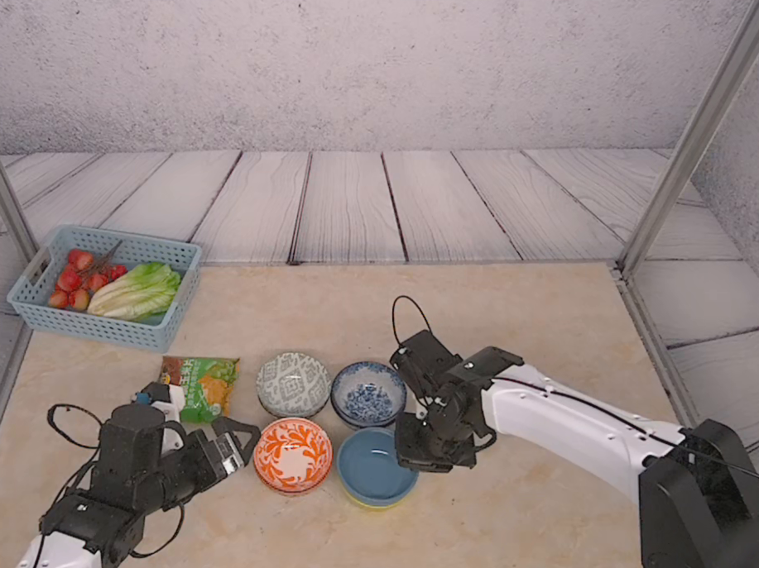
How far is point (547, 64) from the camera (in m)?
0.966
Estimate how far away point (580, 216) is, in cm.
119.0
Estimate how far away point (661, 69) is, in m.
0.969
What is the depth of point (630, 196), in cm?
115.8
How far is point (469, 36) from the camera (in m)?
0.935
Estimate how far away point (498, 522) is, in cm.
90.3
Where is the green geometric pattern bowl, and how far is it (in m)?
(292, 385), 1.020 m
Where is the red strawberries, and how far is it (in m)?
(84, 274), 1.163 m
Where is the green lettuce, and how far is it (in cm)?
(146, 293), 110.8 cm
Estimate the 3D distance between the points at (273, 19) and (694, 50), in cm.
63.9
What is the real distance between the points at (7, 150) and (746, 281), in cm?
120.7
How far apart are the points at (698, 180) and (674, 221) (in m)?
0.100
